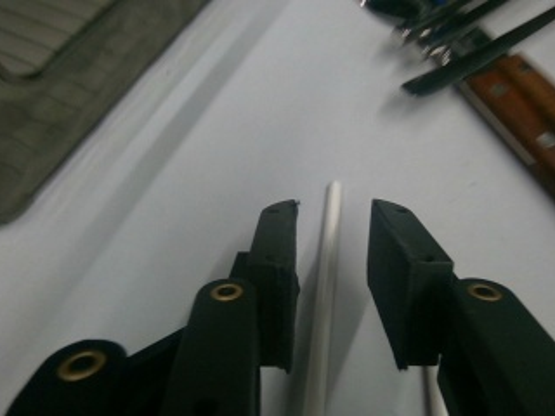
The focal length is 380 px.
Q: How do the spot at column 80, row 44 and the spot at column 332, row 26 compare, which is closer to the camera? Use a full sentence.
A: Comparing the spot at column 80, row 44 and the spot at column 332, row 26, the smaller distance from the camera belongs to the spot at column 80, row 44.
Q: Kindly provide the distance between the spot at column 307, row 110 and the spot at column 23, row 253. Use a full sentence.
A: The distance from the spot at column 307, row 110 to the spot at column 23, row 253 is 109 mm.
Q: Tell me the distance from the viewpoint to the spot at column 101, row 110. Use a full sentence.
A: The spot at column 101, row 110 is at a depth of 139 mm.
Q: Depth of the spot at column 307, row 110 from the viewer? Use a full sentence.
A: In this image, the depth of the spot at column 307, row 110 is roughly 146 mm.
